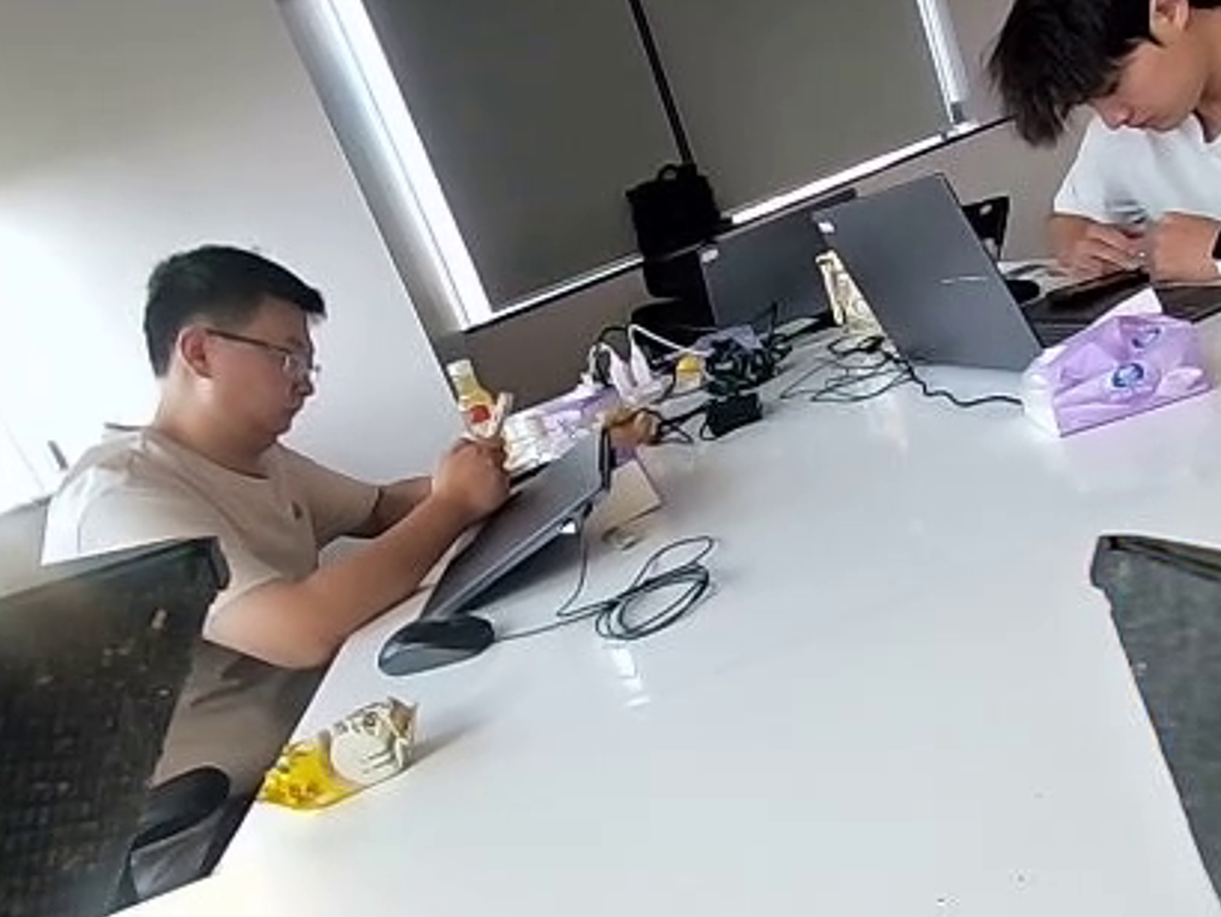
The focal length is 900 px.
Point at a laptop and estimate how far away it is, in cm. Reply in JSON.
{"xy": [558, 498], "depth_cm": 90.0}
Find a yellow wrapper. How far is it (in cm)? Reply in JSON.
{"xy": [367, 745], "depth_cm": 57.8}
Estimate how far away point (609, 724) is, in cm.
55.9
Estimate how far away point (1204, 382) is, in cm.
71.4
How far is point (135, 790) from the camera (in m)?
0.080
